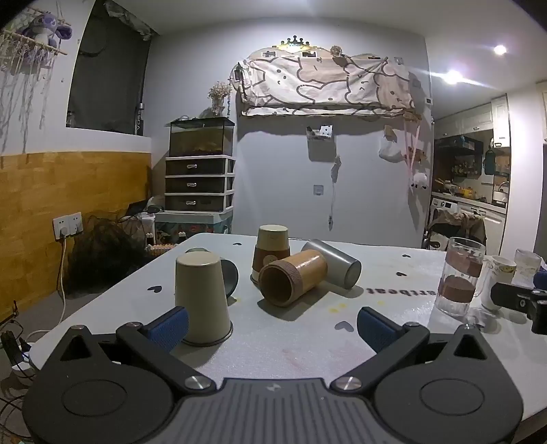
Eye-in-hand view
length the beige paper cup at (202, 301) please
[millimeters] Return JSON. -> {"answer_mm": 121}
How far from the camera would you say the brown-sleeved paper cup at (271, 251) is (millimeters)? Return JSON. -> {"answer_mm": 454}
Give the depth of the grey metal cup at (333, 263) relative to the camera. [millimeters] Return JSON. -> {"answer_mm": 453}
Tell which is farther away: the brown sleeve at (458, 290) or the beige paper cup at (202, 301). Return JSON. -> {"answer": "brown sleeve"}
